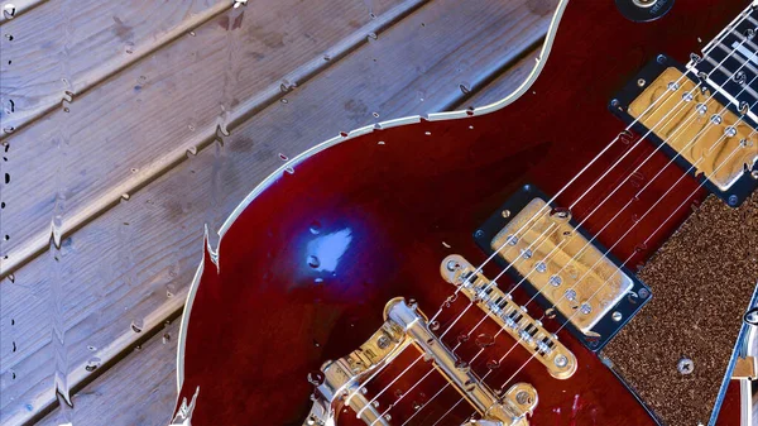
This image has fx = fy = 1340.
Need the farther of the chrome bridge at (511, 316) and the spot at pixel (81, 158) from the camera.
The spot at pixel (81, 158)
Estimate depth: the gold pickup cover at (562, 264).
Roughly 69 cm
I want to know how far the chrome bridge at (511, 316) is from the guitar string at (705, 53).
Roughly 19 cm
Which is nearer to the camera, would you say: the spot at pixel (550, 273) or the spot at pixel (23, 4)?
The spot at pixel (550, 273)
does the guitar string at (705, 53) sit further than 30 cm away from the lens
Yes
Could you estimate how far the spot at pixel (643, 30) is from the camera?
Roughly 75 cm
